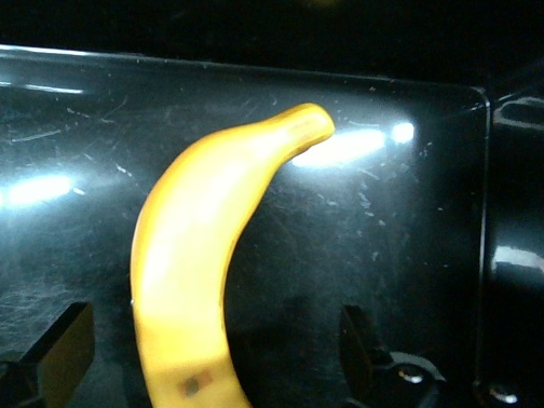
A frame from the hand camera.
How does the arm need to move the fingertips, in the gripper frame, to reach the banana at pixel (x=200, y=205)?
Answer: 0.5cm left; 5.1cm up; 1.1cm back.
